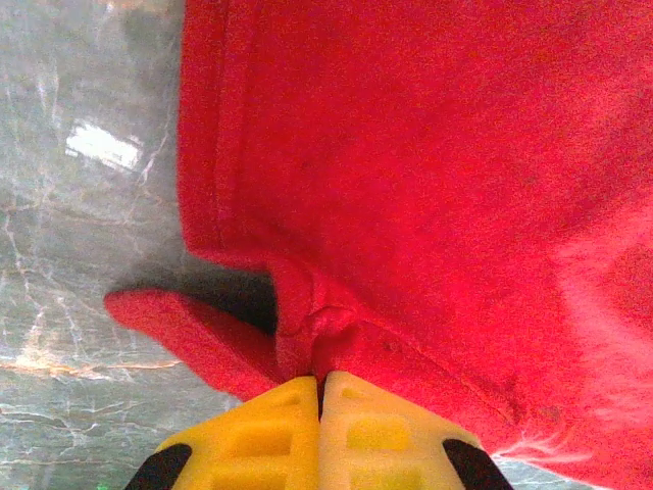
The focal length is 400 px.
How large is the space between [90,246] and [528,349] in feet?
0.601

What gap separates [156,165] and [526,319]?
15.7 centimetres

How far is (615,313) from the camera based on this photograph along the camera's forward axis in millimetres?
175

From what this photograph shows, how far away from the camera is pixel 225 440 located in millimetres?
65

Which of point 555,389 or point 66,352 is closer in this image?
point 66,352

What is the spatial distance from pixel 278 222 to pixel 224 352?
52 millimetres

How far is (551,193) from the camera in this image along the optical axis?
5.36 inches

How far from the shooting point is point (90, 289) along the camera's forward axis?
12.9 centimetres

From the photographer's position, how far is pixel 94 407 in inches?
6.57

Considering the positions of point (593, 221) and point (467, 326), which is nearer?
point (593, 221)

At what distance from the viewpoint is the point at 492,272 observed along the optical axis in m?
0.153

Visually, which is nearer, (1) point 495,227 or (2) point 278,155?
(2) point 278,155

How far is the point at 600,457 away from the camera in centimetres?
25.5

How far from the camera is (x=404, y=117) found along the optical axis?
0.113 m

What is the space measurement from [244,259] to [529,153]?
96 mm

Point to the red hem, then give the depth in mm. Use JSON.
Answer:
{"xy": [306, 327], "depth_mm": 140}

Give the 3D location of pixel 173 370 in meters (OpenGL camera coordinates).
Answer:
(-0.059, -0.050, -0.161)

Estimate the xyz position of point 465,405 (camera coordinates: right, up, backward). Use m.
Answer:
(0.070, -0.078, -0.194)
